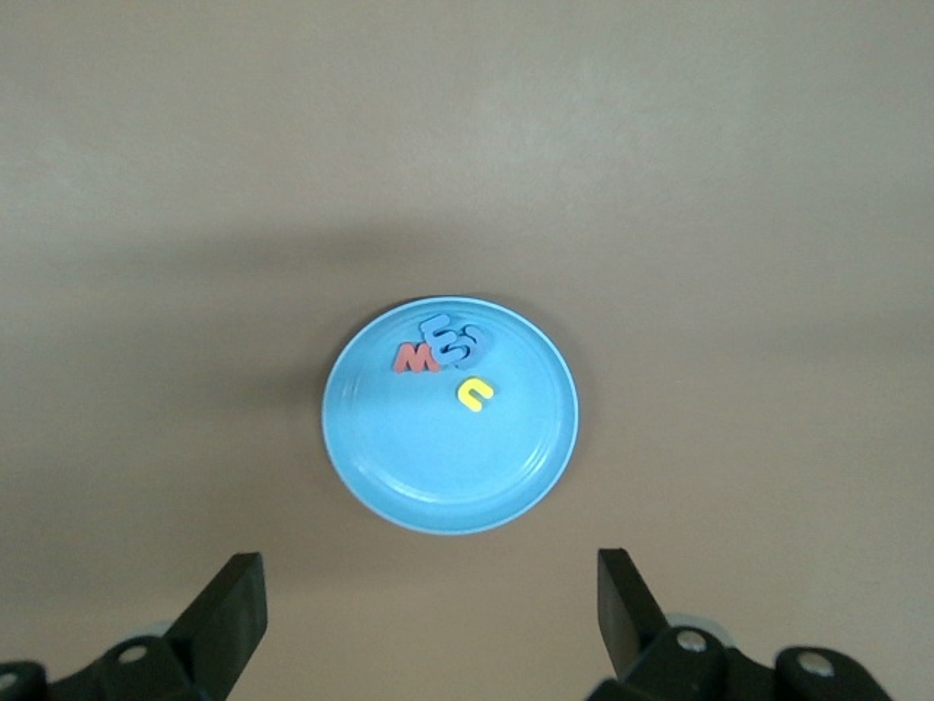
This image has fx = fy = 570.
Before I do anything, I need to know how wide the blue plate at <453, 446> is. Round it. Use a full sentence.
The blue plate at <453, 446> has a width of 0.20 m.
How far away from the viewer does the blue plate at <453, 446> sit? Round it. Use a full sentence.
The depth of the blue plate at <453, 446> is 0.47 m.
